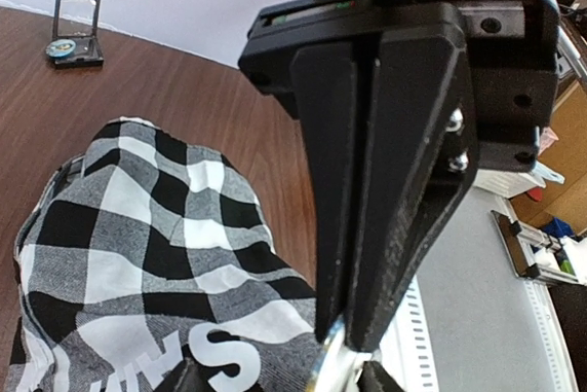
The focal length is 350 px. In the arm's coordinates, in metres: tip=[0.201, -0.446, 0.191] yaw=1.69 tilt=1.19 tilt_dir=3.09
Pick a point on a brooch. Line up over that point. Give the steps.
Brooch: at (331, 389)
Going straight down, the gripper lands at: (279, 378)
Offset right in the image ≈ 0.006 m
Offset up in the image ≈ -0.007 m
Image right, in the arm's axes = (cos(yaw), sin(yaw)) = (cos(1.69), sin(1.69)) = (-0.119, 0.993)
Image up, in the arm's axes = (-sin(yaw), cos(yaw)) = (-0.993, -0.119)
Move = offset right × image right + offset up × image up = 0.006 × (-0.119, 0.993) + (-0.007) × (-0.993, -0.119) = (0.006, 0.007) m
Goal = tip + move = (0.201, -0.446) + (0.006, 0.007) = (0.207, -0.439) m
Length of the move = √(0.006² + 0.007²) = 0.009 m
Already lined up (within 0.02 m)? 0.009 < 0.02, so yes
